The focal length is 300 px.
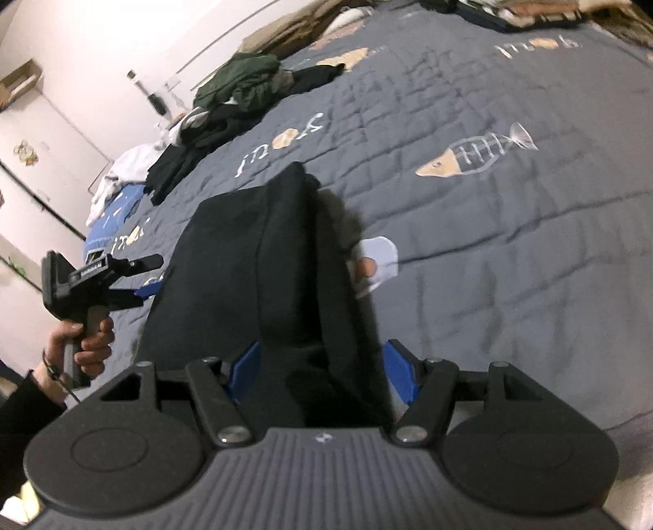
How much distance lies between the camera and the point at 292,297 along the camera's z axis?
206 mm

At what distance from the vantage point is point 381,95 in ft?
1.448

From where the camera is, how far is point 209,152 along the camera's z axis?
0.766 m

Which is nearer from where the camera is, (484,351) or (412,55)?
(484,351)

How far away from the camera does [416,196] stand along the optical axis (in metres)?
0.279

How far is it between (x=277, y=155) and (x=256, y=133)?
193 mm

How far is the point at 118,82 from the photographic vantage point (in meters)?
1.471

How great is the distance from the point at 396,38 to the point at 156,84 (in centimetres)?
173.2

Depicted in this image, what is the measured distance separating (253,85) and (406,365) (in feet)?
2.650

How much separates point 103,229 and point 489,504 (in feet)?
4.330

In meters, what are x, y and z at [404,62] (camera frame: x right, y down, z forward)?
(0.161, -0.419, 0.483)

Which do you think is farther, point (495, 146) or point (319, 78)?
point (319, 78)

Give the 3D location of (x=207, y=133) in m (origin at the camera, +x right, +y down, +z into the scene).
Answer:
(-0.319, -0.388, 0.738)

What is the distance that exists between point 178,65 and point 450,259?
2021 millimetres

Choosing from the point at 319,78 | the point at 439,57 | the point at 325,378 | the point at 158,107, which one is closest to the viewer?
the point at 325,378

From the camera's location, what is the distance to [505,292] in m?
0.184

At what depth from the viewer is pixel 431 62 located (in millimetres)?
432

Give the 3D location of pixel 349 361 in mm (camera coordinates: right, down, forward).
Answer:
(17, 55, 185)

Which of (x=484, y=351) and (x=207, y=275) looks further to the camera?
(x=207, y=275)

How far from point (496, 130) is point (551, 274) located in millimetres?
186

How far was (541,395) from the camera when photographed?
60mm

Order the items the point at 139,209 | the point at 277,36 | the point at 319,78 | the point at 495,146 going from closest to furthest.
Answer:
the point at 495,146 < the point at 319,78 < the point at 139,209 < the point at 277,36

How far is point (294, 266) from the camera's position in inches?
8.62
